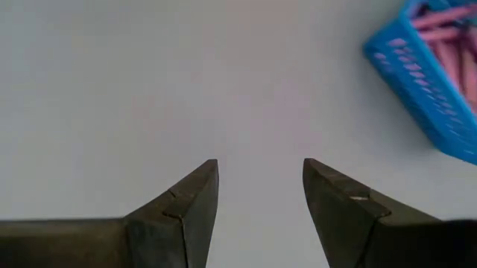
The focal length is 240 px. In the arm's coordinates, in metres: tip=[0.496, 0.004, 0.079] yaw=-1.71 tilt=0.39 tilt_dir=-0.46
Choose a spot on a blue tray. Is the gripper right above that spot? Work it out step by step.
Blue tray: at (417, 83)
Spot straight below the gripper: (238, 157)
Error right in the image ≈ 0.124 m
Error up in the image ≈ 0.055 m
Image right, in the arm's axes = (cos(yaw), sin(yaw)) = (cos(-1.71), sin(-1.71)) = (-0.139, -0.990)
Image up, in the arm's axes = (-sin(yaw), cos(yaw)) = (0.990, -0.139)
Move = error right * image right + error up * image up = 0.124 * (-0.139, -0.990) + 0.055 * (0.990, -0.139) = (0.037, -0.130) m
New position = tip + move = (0.496, 0.004) + (0.037, -0.130) = (0.533, -0.126) m
Distance to move = sqrt(0.037^2 + (-0.130)^2) = 0.135 m
Lined up (within 0.02 m)? 0.135 >= 0.02, so no
